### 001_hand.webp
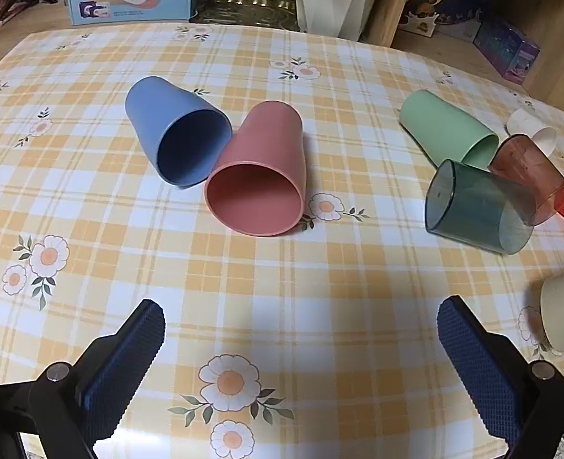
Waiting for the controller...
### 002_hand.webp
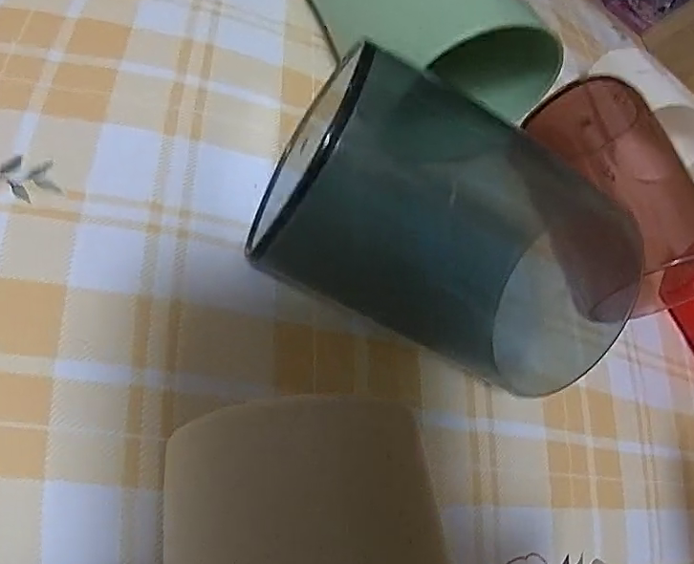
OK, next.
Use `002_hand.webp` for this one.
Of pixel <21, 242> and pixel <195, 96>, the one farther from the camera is pixel <195, 96>.
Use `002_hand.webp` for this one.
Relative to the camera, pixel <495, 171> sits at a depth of 0.135 m.
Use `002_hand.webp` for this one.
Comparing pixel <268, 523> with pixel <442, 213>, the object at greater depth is pixel <442, 213>.
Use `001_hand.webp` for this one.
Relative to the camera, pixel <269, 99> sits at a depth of 0.372 m.
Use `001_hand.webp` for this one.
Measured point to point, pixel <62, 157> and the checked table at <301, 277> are 0.259 m apart.
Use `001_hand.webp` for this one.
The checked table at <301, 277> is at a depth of 0.251 m.
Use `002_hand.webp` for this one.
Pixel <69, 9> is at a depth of 0.174 m.
